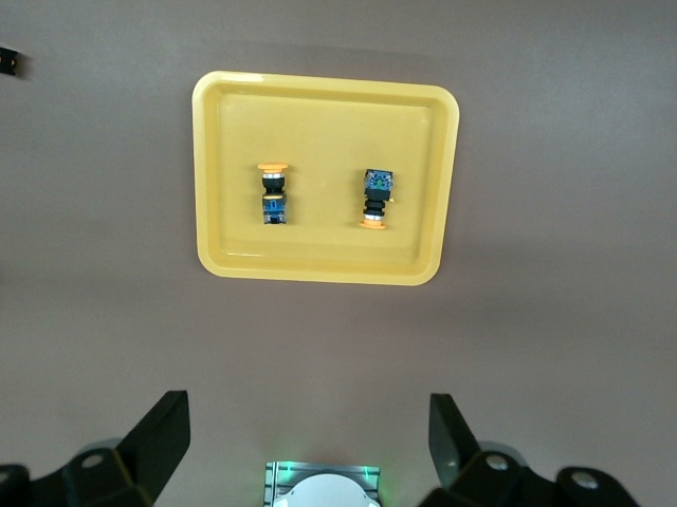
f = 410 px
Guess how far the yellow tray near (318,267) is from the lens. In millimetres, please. It's roughly 580 mm from the lens.
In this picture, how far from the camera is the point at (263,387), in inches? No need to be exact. I'd estimate 25 in.
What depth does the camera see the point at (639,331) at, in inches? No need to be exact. It's about 25 in away.
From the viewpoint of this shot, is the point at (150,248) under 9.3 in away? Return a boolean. False
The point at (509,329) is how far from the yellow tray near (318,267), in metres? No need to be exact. Roughly 0.31 m in a straight line.
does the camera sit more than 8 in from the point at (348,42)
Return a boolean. True
